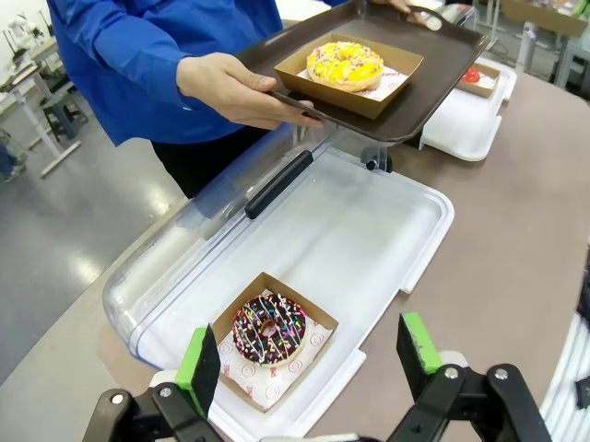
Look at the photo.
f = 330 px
Input: Which is nearer to bumping into the bottom border of the picture: the yellow donut at (347, 66) or the sprinkled donut at (269, 324)?
Output: the sprinkled donut
Input: In a top-to-bottom list of what's in the photo, would the sprinkled donut at (269, 324) be placed ahead of the yellow donut at (347, 66)?
Output: no
